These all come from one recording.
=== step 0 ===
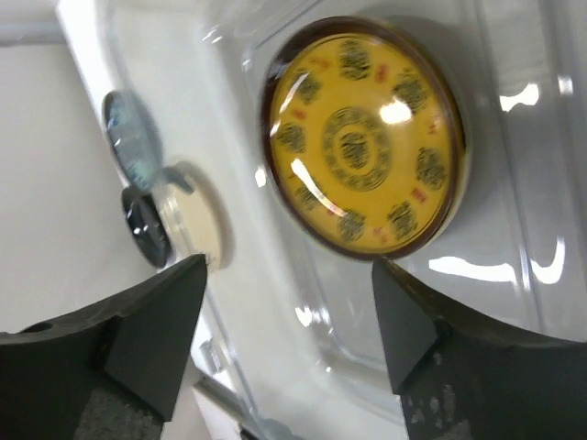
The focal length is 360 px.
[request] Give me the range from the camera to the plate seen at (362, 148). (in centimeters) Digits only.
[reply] 22.8
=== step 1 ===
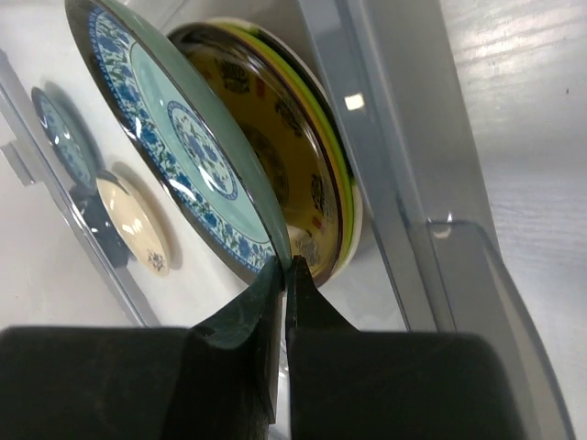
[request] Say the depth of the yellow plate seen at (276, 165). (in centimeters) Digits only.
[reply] 17.8
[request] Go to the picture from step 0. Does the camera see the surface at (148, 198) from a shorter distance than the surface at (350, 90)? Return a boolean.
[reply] false
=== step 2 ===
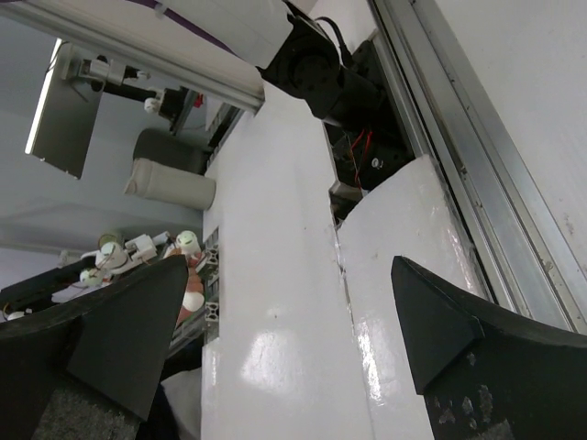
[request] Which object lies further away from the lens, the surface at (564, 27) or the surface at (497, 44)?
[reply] surface at (497, 44)
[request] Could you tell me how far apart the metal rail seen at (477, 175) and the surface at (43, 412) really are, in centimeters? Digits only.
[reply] 31.6
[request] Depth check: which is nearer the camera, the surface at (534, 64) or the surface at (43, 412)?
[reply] surface at (43, 412)
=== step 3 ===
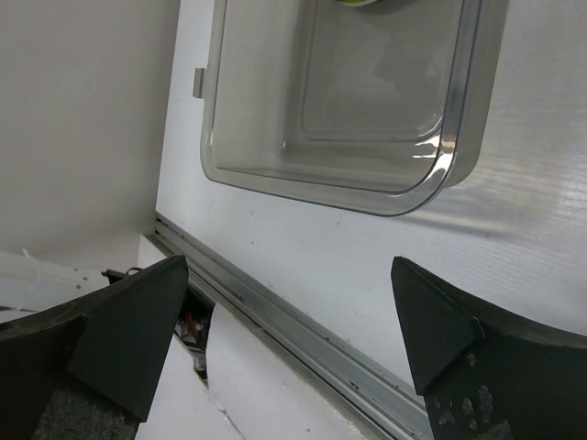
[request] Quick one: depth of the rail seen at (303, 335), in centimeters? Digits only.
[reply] 40.3
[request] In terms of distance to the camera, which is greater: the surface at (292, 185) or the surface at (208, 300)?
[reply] surface at (208, 300)
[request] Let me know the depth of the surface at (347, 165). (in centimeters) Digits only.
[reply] 35.8
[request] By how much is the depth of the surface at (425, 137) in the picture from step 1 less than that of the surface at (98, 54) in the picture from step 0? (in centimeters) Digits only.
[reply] 39.3
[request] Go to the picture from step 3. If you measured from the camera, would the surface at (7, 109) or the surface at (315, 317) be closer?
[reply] surface at (315, 317)
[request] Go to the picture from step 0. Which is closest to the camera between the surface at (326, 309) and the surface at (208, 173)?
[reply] surface at (326, 309)
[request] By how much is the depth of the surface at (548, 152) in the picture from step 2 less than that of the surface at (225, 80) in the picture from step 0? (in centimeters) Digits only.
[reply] 8.4
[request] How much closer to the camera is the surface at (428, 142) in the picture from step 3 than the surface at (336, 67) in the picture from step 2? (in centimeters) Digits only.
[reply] 5.6
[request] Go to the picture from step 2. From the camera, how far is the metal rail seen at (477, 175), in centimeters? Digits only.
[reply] 30.3
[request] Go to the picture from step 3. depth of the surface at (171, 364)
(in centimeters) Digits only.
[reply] 69.2
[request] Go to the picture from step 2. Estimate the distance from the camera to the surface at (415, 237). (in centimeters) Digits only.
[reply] 32.8
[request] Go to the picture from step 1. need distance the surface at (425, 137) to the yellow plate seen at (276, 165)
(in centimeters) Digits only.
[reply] 7.1
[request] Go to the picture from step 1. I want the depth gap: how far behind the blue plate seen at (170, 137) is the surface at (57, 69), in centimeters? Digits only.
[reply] 21.5
